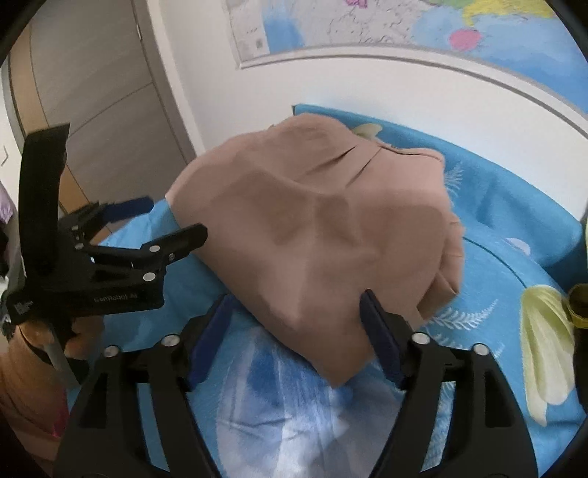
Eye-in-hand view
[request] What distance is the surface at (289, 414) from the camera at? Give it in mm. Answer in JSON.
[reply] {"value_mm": 112}
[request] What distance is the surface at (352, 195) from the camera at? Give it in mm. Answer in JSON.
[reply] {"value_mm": 171}
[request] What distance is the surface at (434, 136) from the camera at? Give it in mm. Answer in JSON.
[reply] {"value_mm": 217}
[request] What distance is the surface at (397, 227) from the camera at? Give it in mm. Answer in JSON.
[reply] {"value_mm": 146}
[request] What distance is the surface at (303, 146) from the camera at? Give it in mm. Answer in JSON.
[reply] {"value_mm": 244}
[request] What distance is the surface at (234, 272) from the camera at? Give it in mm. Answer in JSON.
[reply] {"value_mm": 159}
